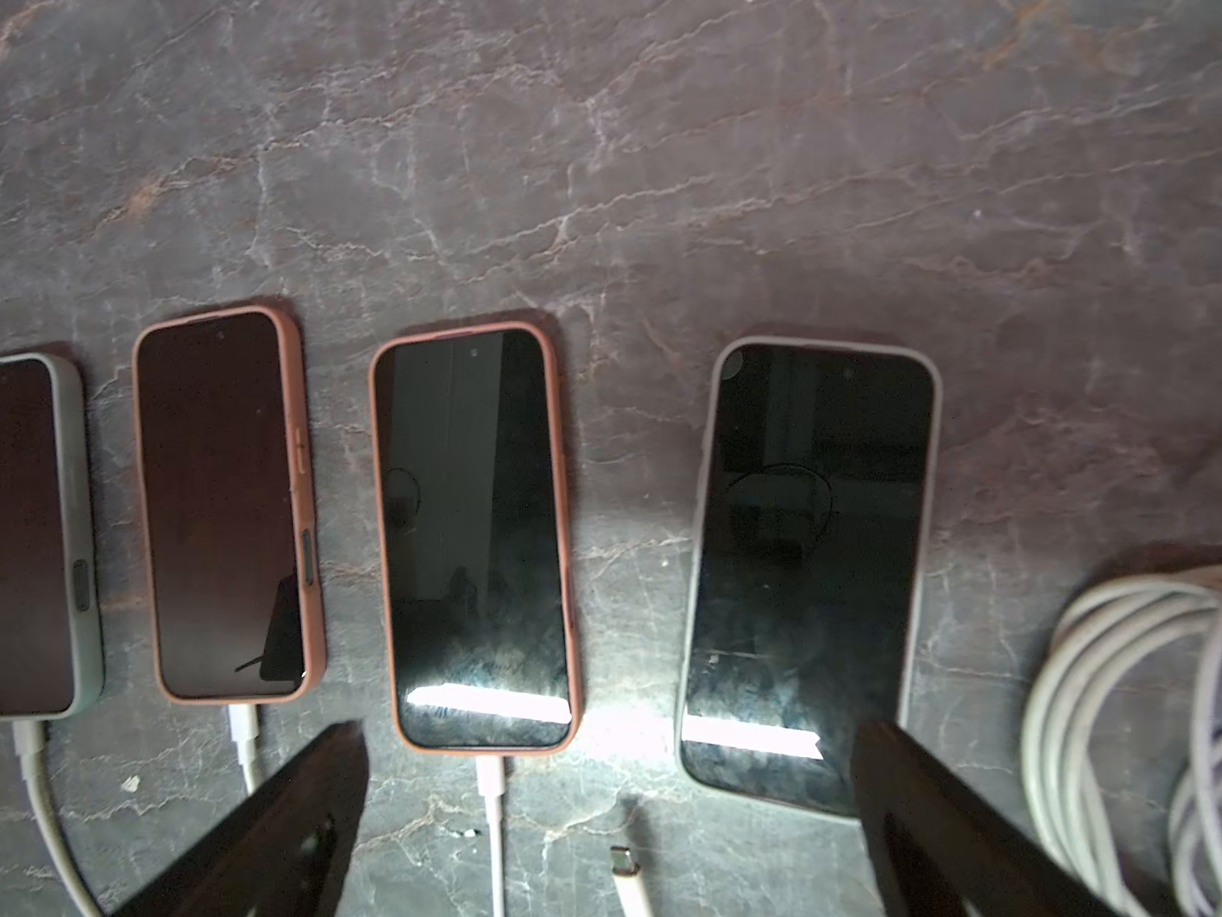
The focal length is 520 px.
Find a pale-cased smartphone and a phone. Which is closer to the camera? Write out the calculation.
Pale-cased smartphone: pixel (8, 448), depth ~ 23.7 cm
Phone: pixel (819, 441), depth ~ 18.2 cm
Compare the depths: 18.2 < 23.7
Closer to the camera: phone
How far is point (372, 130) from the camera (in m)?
0.222
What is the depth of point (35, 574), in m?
0.234
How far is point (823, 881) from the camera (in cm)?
18.4
